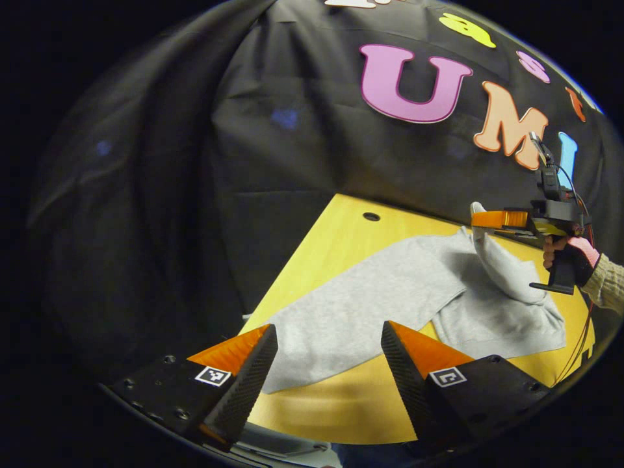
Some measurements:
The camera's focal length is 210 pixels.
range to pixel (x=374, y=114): 505 millimeters
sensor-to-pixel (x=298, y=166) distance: 629 millimeters
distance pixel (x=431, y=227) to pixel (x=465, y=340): 432 millimeters
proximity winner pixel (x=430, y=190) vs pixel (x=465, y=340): pixel (x=465, y=340)
